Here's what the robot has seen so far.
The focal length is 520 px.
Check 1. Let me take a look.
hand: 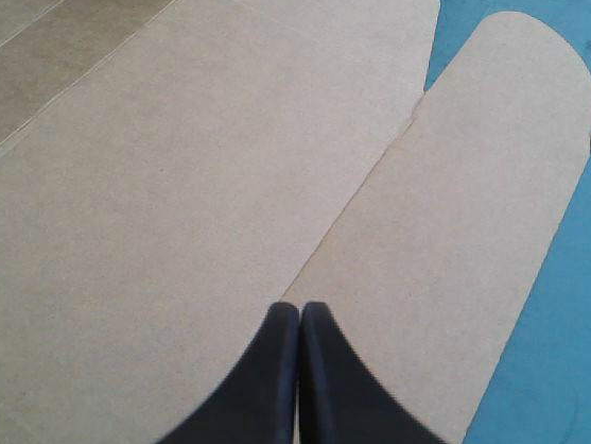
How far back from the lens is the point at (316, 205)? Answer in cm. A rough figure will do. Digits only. 29
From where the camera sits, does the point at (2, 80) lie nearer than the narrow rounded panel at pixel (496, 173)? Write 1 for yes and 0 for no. 0
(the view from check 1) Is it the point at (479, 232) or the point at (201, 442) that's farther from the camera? point at (479, 232)
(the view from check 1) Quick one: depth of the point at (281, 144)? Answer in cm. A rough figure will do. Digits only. 31
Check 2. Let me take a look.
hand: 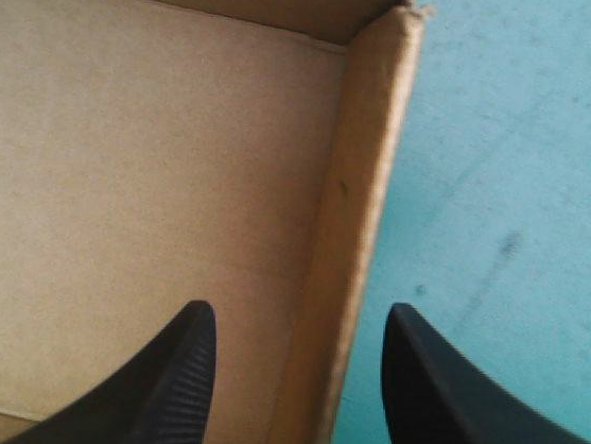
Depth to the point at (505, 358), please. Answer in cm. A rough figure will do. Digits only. 21
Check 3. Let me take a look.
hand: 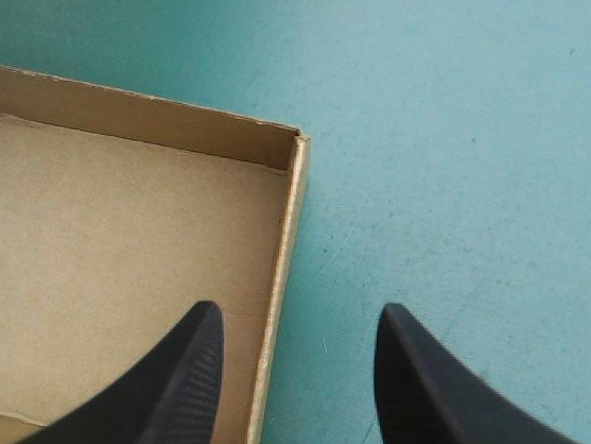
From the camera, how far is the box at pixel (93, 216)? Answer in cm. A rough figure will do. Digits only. 33
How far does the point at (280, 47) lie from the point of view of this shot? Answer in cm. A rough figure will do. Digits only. 34
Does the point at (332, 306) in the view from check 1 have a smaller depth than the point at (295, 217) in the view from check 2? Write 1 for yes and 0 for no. 0
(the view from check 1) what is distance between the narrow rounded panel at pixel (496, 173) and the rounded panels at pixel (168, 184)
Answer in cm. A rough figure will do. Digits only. 18
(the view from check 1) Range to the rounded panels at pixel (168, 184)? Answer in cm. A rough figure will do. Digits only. 29
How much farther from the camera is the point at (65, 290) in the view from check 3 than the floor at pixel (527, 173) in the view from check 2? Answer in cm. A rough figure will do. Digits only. 13
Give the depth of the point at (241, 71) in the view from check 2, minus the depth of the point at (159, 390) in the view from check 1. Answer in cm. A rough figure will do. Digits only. -5
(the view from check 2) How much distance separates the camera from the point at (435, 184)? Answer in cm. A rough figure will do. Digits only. 20
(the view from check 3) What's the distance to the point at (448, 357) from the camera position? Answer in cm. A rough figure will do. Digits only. 10
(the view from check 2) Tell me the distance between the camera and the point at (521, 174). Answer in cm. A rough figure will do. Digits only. 20
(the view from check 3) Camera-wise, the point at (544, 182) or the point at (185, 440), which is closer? point at (185, 440)
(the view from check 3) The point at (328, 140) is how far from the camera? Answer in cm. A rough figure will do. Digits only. 34
